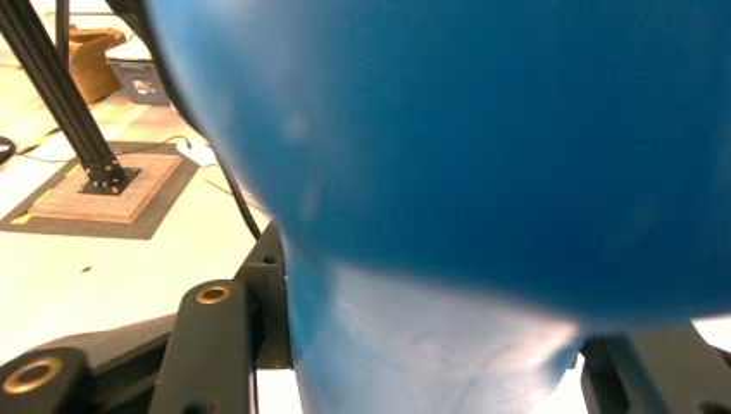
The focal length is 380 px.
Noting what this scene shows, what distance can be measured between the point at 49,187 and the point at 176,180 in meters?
0.55

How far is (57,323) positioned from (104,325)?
141 mm

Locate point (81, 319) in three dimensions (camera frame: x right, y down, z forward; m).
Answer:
(-0.845, 0.341, 1.110)

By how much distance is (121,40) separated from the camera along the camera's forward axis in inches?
88.28

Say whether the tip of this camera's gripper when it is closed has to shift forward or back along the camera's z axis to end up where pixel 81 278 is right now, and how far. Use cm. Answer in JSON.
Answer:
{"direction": "forward", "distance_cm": 111.6}

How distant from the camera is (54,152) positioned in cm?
182.5

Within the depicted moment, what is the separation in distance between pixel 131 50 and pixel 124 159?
79.3 cm

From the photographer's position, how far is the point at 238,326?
0.07 meters

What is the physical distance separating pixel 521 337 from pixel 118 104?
265.7 cm

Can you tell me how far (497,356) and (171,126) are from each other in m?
2.22

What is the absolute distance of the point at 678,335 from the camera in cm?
6.3

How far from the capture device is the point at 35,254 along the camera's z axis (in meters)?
1.31

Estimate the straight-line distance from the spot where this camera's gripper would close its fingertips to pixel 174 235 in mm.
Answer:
1456

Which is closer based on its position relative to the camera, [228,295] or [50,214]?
[228,295]

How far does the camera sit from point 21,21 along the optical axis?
3.811ft

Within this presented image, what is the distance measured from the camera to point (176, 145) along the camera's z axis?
1.83 m

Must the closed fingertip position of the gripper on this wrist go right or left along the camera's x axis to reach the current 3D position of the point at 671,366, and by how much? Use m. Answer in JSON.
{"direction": "right", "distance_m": 0.038}

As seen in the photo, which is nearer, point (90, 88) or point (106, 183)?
point (106, 183)

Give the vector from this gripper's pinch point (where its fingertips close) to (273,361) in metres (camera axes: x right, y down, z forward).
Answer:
(-0.030, 0.029, -0.027)

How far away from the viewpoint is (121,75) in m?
2.08

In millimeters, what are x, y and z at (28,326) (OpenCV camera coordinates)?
(-989, 355, 1095)

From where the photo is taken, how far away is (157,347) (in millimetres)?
67

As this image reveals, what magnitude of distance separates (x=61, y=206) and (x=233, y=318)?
1.86 m

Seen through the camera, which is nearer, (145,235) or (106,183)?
(145,235)

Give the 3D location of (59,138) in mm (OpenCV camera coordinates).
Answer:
(-1578, -347, 1919)

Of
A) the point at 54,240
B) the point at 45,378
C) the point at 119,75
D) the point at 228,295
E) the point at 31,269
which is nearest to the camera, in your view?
the point at 45,378

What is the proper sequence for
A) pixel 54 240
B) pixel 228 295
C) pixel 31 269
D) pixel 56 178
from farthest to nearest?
pixel 56 178, pixel 54 240, pixel 31 269, pixel 228 295
